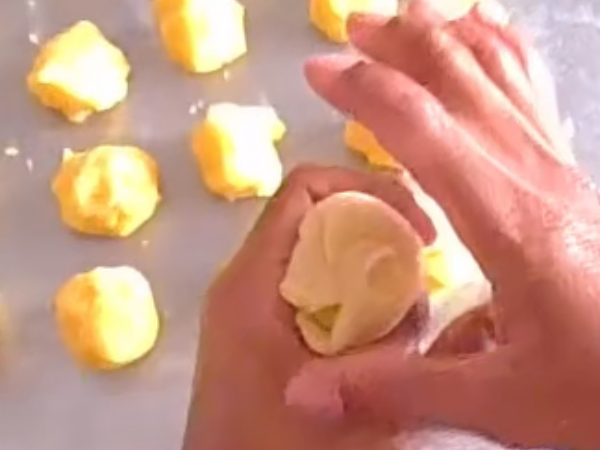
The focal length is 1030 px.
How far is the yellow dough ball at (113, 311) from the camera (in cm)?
34.5
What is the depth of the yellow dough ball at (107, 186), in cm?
36.3
